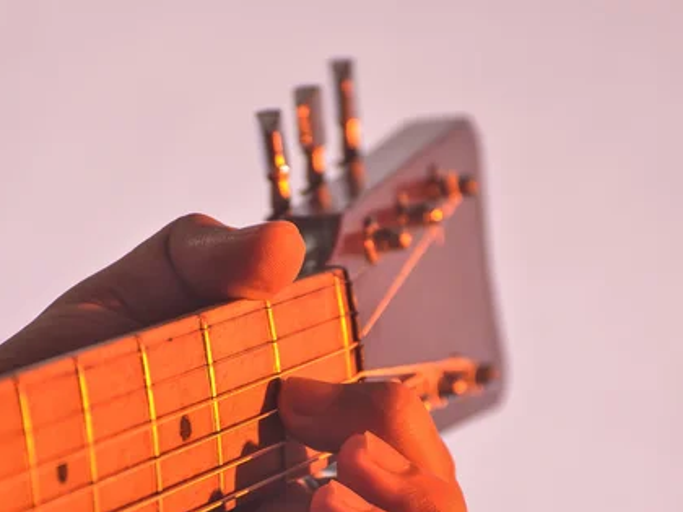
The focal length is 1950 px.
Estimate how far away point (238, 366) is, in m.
0.42
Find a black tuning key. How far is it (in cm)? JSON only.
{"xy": [348, 124], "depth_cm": 54.5}
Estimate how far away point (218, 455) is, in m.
0.42
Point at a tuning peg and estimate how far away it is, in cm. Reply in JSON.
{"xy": [311, 134], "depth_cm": 51.5}
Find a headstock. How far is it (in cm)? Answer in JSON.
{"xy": [399, 242], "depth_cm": 49.1}
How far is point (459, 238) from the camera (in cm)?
55.4
